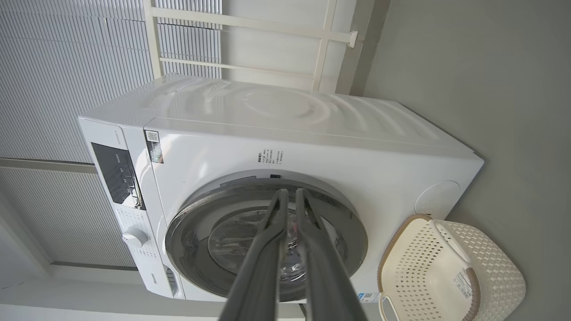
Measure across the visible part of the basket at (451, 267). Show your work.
Physical span ≈ 30.5 cm
Edge pixels: (379, 267), (515, 267)
Apparent span = 515 − 379 = 136 px
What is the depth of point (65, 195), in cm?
176.5
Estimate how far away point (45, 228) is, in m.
1.985
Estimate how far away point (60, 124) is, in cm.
144.5
